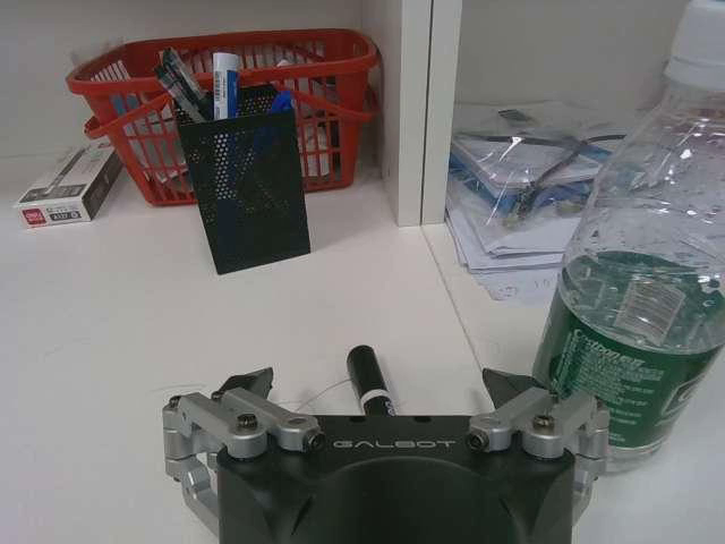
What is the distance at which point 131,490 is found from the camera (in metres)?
0.198

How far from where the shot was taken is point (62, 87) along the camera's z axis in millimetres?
487

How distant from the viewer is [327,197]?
0.413 metres

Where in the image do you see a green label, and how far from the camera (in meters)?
(633, 311), 0.143 meters

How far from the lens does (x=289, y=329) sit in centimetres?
27.6

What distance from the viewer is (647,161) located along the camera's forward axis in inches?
5.20

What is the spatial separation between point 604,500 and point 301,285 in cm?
21.0

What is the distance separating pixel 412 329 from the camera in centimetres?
27.1

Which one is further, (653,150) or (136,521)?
(136,521)

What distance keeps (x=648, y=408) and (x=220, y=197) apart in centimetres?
25.7

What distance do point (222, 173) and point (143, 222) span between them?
14.8 centimetres

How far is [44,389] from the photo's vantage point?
0.245m

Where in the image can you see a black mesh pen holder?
[254,170]

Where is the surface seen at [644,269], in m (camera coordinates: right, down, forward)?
(0.089, -0.002, 0.137)

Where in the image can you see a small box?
(68, 187)

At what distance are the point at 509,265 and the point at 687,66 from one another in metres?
0.199

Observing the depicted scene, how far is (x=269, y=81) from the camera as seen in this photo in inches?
13.27

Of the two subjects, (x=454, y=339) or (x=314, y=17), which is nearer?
(x=454, y=339)

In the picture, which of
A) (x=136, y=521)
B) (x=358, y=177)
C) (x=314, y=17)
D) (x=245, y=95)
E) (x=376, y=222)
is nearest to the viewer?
(x=136, y=521)

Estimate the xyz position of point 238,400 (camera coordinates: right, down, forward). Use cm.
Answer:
(-3.8, 4.0, 14.1)
